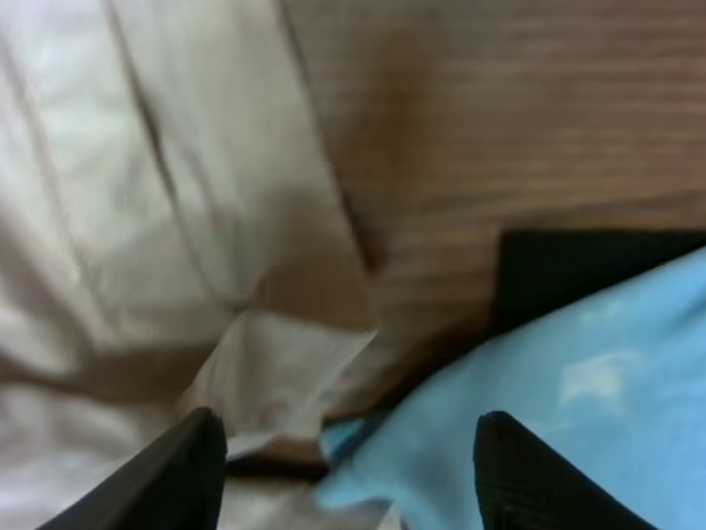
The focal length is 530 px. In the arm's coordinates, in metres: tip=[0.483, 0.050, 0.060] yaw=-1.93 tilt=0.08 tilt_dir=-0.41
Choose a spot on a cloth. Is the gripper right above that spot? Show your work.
Cloth: pixel (97, 276)
Spot straight below the gripper: (347, 288)
Gap right in the image: about -0.075 m
Gap up in the image: about 0.002 m
Image right, in the arm's axes = (cos(yaw), sin(yaw)) = (cos(-1.93), sin(-1.93)) = (-0.352, -0.936)
Image up, in the arm's axes = (-sin(yaw), cos(yaw)) = (0.936, -0.352)
Move = gap right * image right + gap up * image up = -0.075 * (-0.352, -0.936) + 0.002 * (0.936, -0.352) = (0.028, 0.069) m
Goal = tip + move = (0.483, 0.050) + (0.028, 0.069) = (0.511, 0.119) m
Distance to move = sqrt(0.028^2 + 0.069^2) = 0.074 m
Lined up (within 0.02 m)? 0.074 >= 0.02, so no
